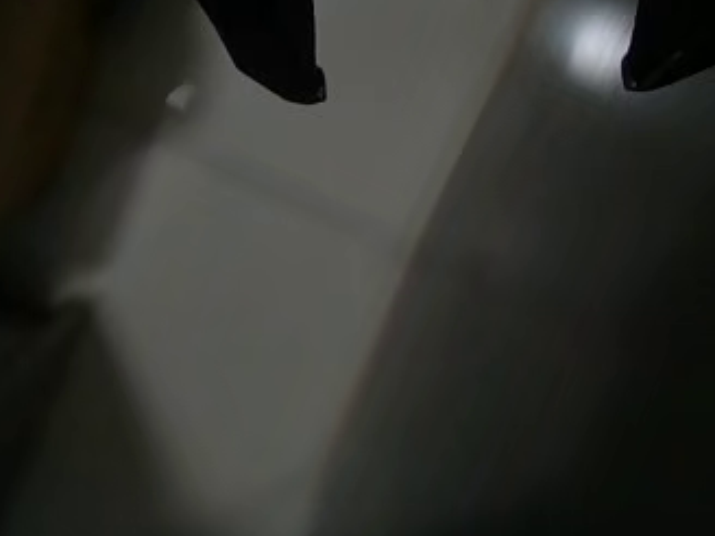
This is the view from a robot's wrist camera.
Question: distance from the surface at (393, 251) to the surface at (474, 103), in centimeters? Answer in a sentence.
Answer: The surface at (393, 251) and the surface at (474, 103) sit about 15.5 centimeters from each other.

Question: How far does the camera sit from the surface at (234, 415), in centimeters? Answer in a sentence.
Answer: The surface at (234, 415) sits 87.6 centimeters from the camera.

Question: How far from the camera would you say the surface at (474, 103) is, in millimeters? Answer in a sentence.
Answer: Relative to the camera, the surface at (474, 103) sits at a depth of 776 millimeters.

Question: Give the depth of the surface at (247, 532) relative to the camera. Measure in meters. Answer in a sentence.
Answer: In camera coordinates, the surface at (247, 532) has a depth of 0.905 meters.

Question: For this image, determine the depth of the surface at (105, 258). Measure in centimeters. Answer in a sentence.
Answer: From the lens, the surface at (105, 258) is about 84.5 centimeters away.

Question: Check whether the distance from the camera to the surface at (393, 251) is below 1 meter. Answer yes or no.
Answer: yes

